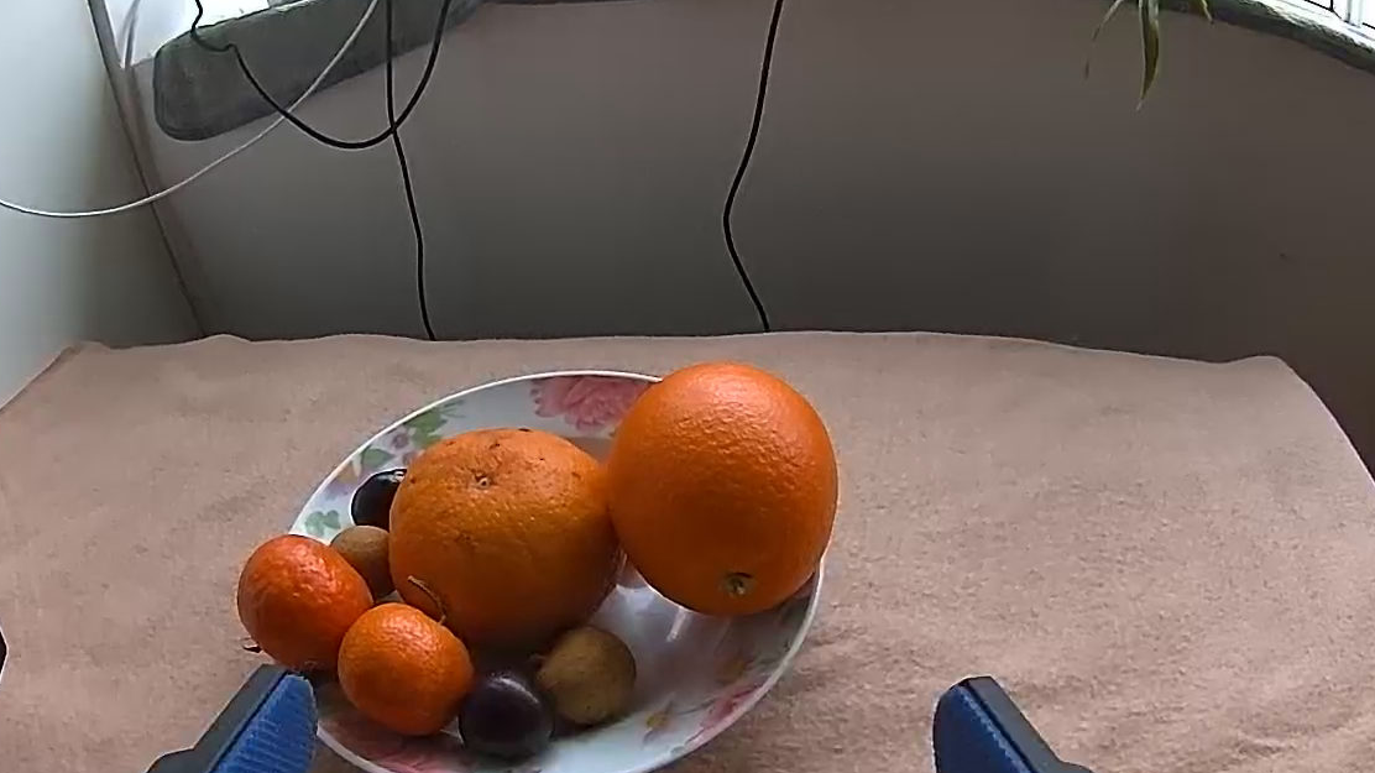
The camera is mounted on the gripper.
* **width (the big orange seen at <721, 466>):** 6.0 centimetres
